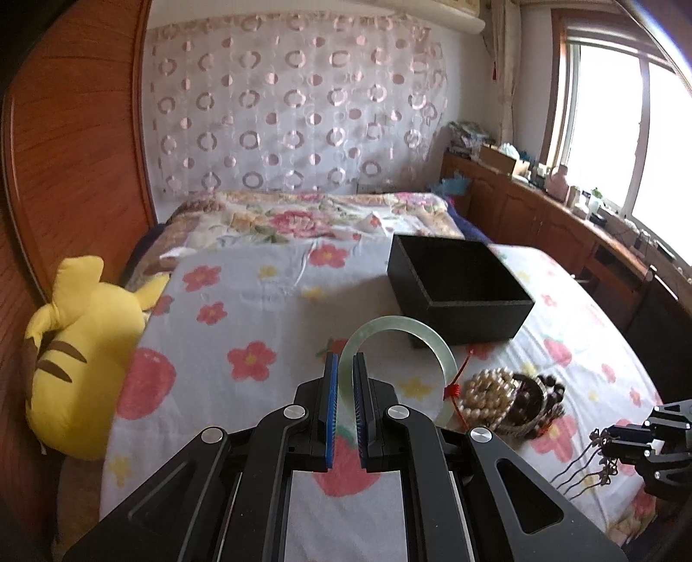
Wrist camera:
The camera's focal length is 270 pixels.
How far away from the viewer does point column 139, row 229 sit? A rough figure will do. 0.82 metres
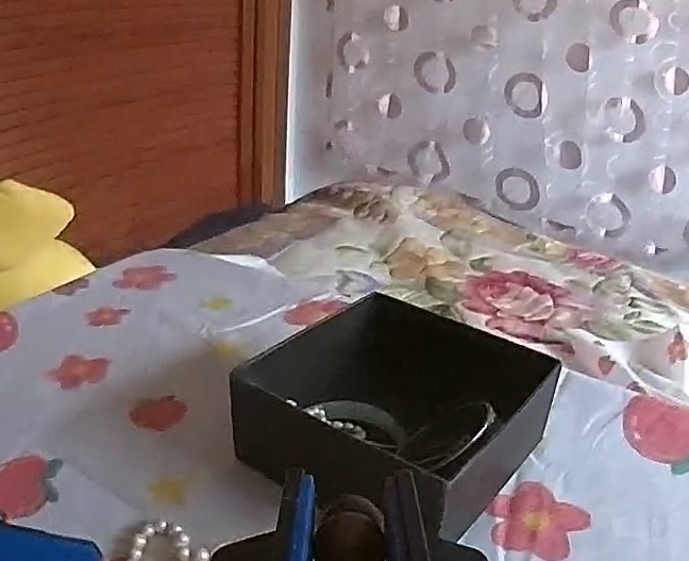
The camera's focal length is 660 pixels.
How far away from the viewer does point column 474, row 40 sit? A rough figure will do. 2.02 metres
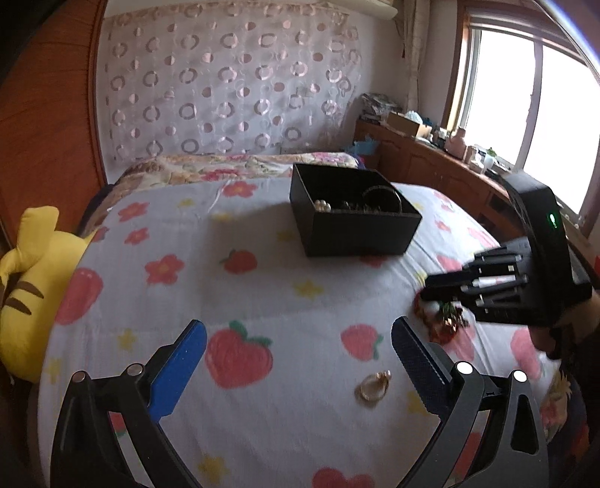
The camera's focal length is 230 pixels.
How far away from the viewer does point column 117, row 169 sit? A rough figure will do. 1.46 metres
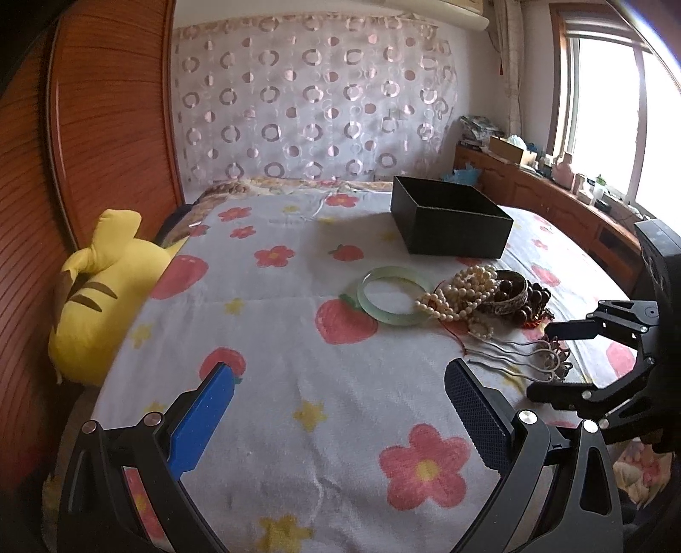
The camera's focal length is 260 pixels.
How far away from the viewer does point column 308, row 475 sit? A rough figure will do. 0.11 metres
